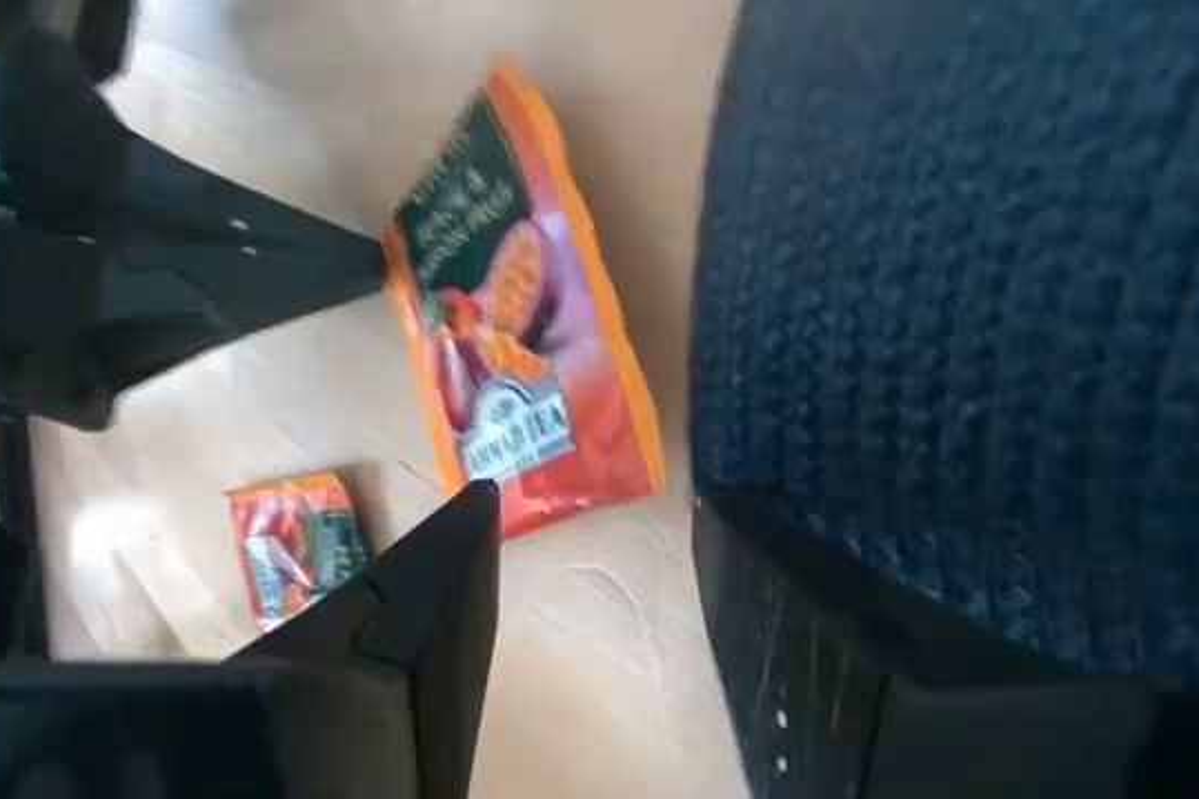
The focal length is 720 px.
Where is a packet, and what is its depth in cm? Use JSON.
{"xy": [537, 406], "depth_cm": 12.3}
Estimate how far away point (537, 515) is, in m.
0.126
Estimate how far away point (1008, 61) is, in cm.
8.0
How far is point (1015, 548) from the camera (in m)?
0.088
